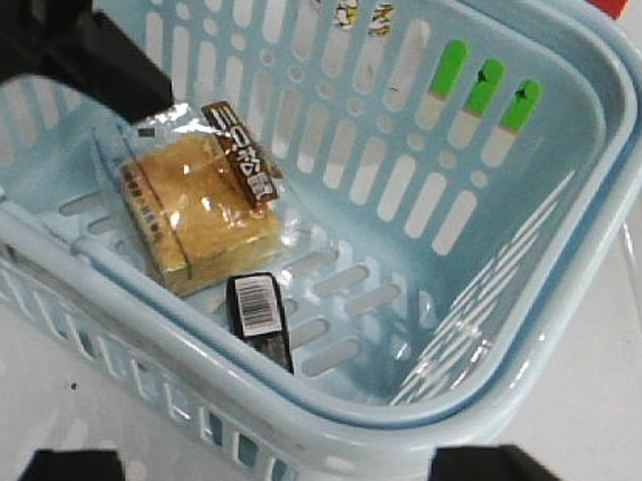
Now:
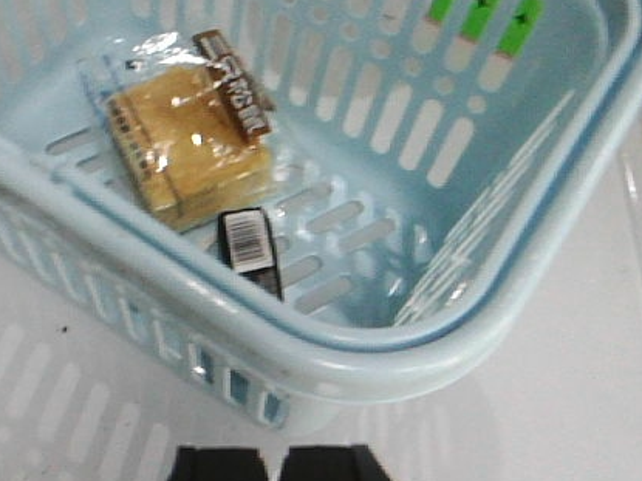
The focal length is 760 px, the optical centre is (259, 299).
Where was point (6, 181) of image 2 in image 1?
[27, 253]
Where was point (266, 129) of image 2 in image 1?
[274, 195]
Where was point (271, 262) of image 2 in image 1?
[280, 326]
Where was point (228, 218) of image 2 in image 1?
[238, 283]
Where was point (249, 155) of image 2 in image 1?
[258, 220]
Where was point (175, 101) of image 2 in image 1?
[186, 168]
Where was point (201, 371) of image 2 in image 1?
[210, 432]
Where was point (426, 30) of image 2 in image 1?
[430, 105]
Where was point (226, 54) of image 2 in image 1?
[235, 124]
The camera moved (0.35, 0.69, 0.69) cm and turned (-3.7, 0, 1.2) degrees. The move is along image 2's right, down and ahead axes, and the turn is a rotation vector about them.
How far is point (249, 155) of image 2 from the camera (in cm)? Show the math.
In image 1: (258, 220)
Lens distortion: small
With the camera's turn undone = (258, 220) rotated by (3.7, 0, -1.2) degrees = (256, 170)
Disparity in y = 170 - 155 = 15 px
Pixels from centre = 170 - 299 = -129 px
Depth = (focal length * move down - pixels from centre * move ahead) / disparity = (760 * 0.69 - (-129) * 0.69) / 15 = (524.4 - (-89.01)) / 15 = 613.41 / 15 = 40.9 cm
